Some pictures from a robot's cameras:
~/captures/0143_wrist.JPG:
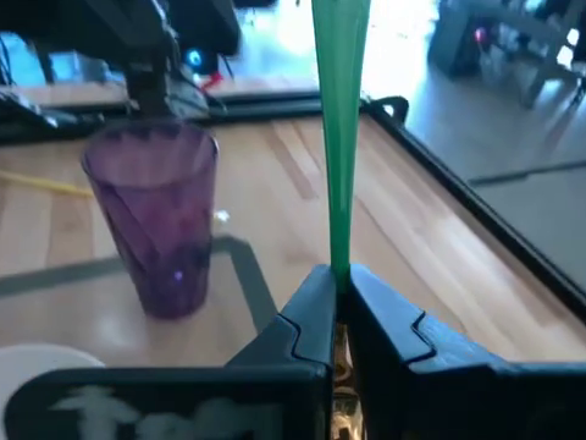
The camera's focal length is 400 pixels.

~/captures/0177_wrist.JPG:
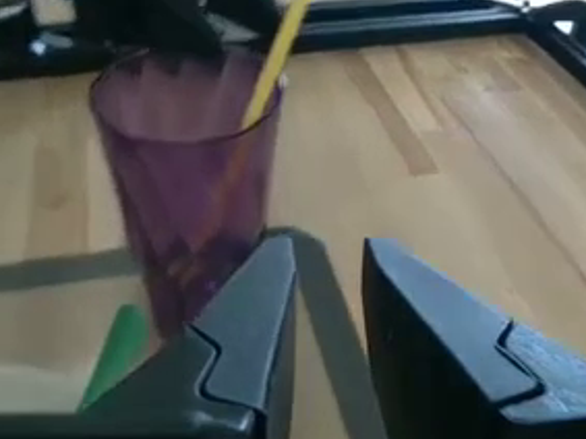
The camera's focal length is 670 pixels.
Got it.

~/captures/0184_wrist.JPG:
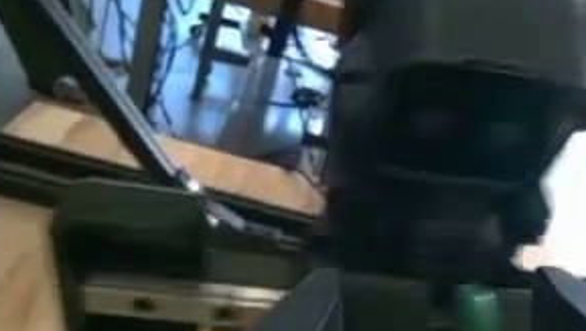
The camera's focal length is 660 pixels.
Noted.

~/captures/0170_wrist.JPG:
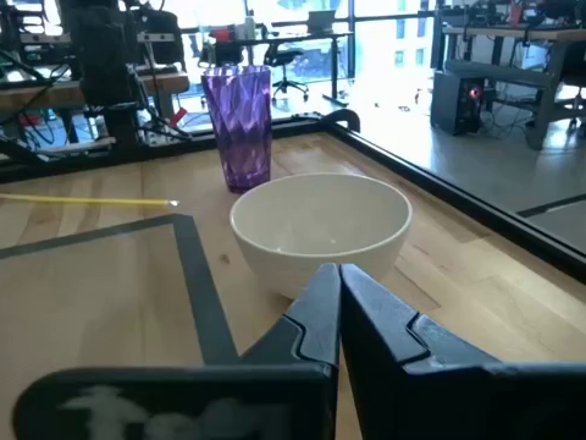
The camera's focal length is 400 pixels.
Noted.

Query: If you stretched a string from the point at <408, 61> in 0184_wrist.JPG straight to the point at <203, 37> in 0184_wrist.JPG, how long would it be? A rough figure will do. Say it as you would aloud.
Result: Two thousand eight hundred sixty-seven millimetres
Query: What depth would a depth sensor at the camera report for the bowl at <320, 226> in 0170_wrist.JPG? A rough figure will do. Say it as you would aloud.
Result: Three hundred ninety-four millimetres
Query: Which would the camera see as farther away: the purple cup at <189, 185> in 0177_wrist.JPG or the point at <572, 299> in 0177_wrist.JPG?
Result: The point at <572, 299> in 0177_wrist.JPG
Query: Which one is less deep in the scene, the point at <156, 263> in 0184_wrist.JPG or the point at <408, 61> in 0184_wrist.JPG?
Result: The point at <408, 61> in 0184_wrist.JPG
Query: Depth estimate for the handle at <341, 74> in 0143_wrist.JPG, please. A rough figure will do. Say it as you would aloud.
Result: Ninety-one millimetres
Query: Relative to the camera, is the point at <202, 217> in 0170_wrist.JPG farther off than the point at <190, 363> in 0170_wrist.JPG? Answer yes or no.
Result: Yes
